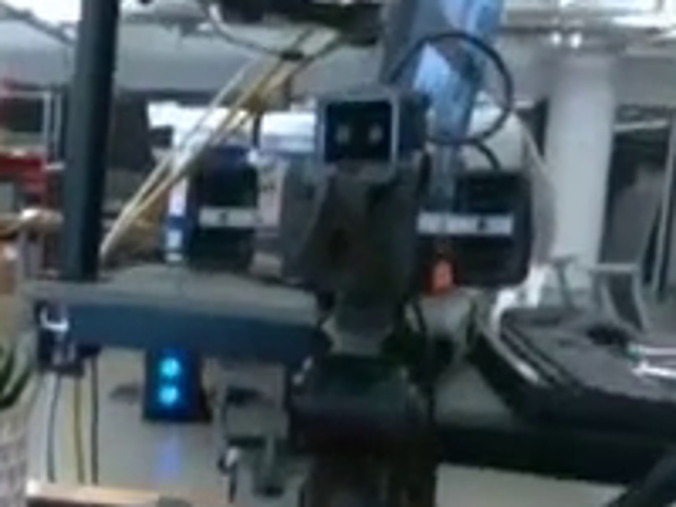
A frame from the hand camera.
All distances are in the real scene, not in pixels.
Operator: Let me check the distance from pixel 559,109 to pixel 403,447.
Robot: 159.1 in
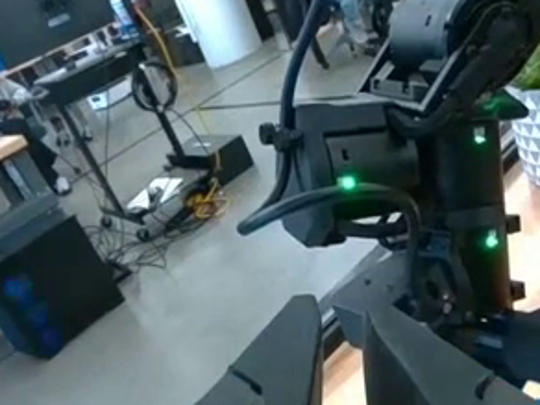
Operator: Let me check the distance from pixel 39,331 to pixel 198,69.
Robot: 161.3 in
